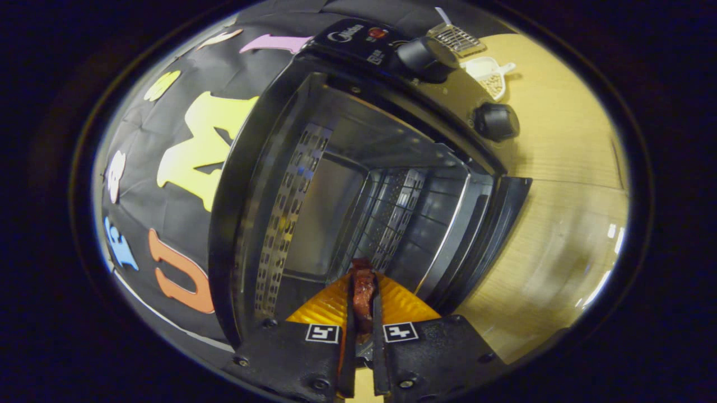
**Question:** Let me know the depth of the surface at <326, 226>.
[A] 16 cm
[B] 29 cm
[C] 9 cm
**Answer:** B

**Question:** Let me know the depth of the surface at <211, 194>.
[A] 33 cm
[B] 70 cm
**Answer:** A

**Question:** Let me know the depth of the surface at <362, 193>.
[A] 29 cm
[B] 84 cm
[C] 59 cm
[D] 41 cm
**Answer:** A

